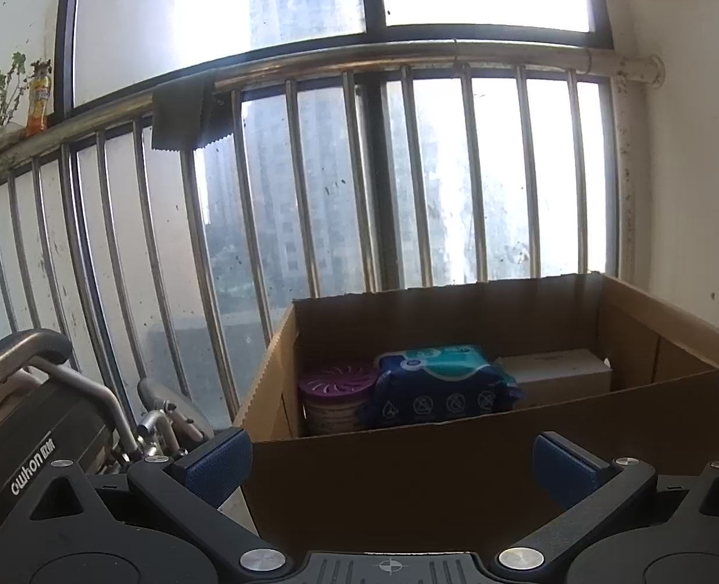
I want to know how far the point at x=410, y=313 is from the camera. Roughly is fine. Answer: The camera is 0.41 m from the point at x=410, y=313.
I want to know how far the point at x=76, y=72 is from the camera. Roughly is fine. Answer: The camera is 0.94 m from the point at x=76, y=72.
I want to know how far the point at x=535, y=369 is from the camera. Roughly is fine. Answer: The camera is 0.38 m from the point at x=535, y=369.
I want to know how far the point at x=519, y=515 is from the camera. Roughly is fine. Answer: The camera is 0.20 m from the point at x=519, y=515.
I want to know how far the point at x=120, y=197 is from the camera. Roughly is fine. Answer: The camera is 0.94 m from the point at x=120, y=197.
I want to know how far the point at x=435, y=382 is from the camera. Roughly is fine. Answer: The camera is 0.35 m from the point at x=435, y=382.
